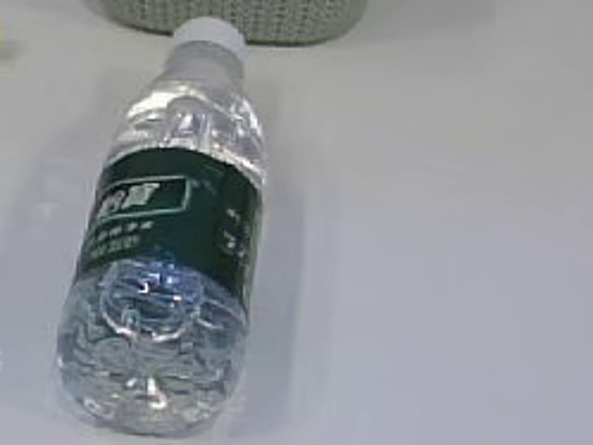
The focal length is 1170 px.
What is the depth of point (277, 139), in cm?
48.9
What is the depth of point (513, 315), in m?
0.43
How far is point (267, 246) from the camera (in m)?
0.45
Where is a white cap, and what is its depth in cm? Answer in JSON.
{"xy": [206, 29], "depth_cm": 46.1}
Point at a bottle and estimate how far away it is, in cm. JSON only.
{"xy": [153, 322], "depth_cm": 35.4}
